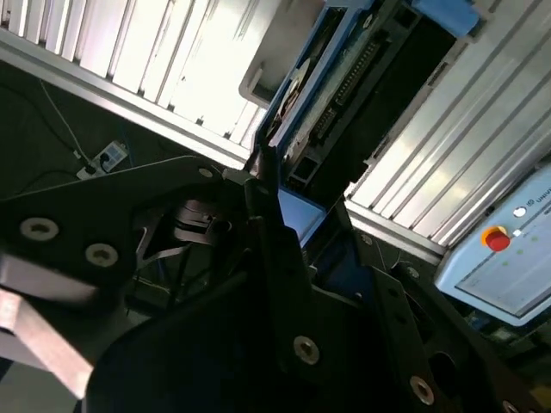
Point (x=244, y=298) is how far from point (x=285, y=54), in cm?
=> 37.1 centimeters.
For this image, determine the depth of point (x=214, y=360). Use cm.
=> 6.3 centimeters.
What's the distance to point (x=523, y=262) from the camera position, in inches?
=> 20.8 inches.
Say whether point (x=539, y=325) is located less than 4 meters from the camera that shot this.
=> Yes.
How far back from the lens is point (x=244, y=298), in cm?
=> 7.9 centimeters.
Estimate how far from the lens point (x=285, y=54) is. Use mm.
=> 394 millimeters.
